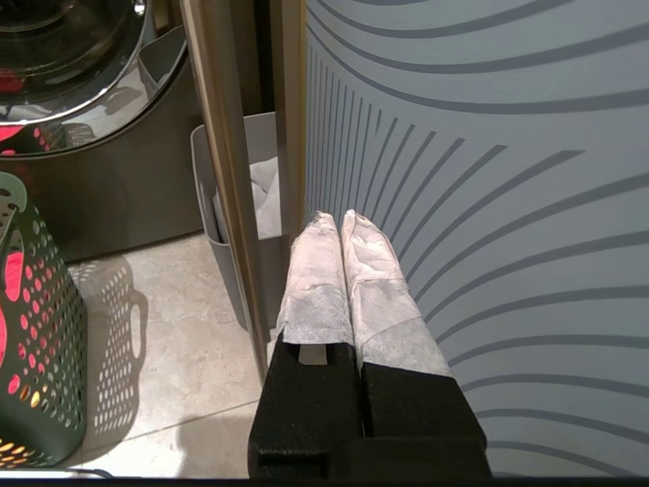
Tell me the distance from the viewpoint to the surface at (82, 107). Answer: 617 millimetres
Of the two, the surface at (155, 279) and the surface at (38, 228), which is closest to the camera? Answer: the surface at (38, 228)
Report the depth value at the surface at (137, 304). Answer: 830 millimetres
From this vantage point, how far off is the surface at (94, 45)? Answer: 578 millimetres
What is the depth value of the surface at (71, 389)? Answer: 637 millimetres
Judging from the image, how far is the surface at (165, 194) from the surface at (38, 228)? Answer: 242 millimetres
